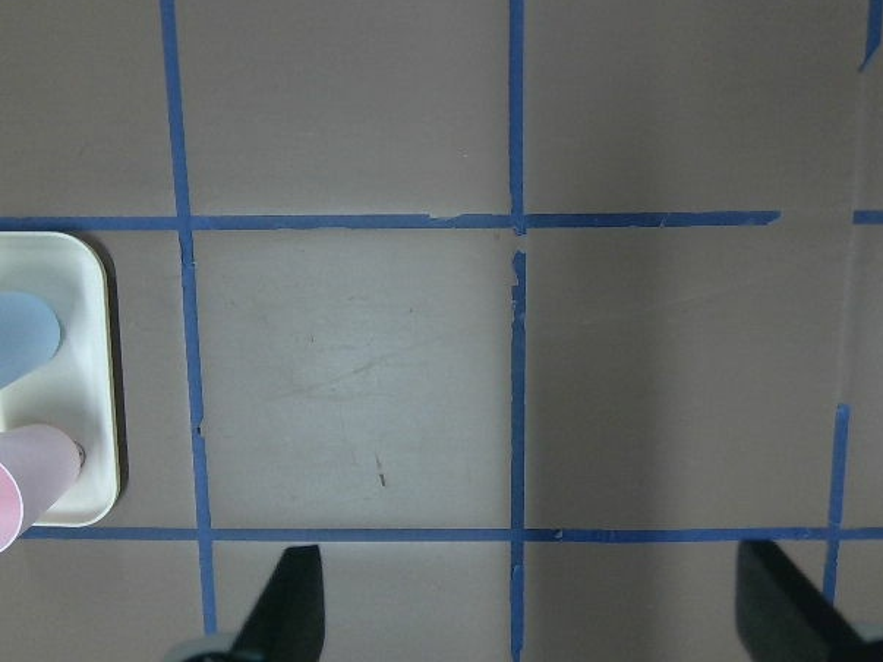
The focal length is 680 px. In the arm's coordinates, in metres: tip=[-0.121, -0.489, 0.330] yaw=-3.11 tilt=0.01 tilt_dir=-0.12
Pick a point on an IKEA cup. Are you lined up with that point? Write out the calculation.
IKEA cup: pixel (40, 460)
Going straight down, the gripper lands at: (497, 340)
Offset right in the image ~ -0.316 m
Offset up in the image ~ -0.069 m
Image right, in the arm's axes = (cos(yaw), sin(yaw)) = (cos(-3.11), sin(-3.11)) = (-1.000, -0.032)
Image up, in the arm's axes = (-sin(yaw), cos(yaw)) = (0.032, -1.000)
Move = offset right * image right + offset up * image up = -0.316 * (-1.000, -0.032) + (-0.069) * (0.032, -1.000) = (0.314, 0.079) m
Target = tip + move = (-0.121, -0.489) + (0.314, 0.079) = (0.193, -0.410) m
Length of the move = sqrt(0.314**2 + 0.079**2) = 0.324 m
Lined up (within 0.02 m)? 0.324 >= 0.02, so no
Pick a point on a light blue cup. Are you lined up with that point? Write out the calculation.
Light blue cup: pixel (31, 331)
Going straight down, the gripper lands at: (497, 340)
Offset right in the image ~ -0.320 m
Offset up in the image ~ 0.019 m
Image right, in the arm's axes = (cos(yaw), sin(yaw)) = (cos(-3.11), sin(-3.11)) = (-1.000, -0.032)
Image up, in the arm's axes = (-sin(yaw), cos(yaw)) = (0.032, -1.000)
Move = offset right * image right + offset up * image up = -0.320 * (-1.000, -0.032) + 0.019 * (0.032, -1.000) = (0.321, -0.009) m
Target = tip + move = (-0.121, -0.489) + (0.321, -0.009) = (0.200, -0.498) m
Length of the move = sqrt(0.321**2 + (-0.009)**2) = 0.321 m
Lined up (within 0.02 m)? 0.321 >= 0.02, so no
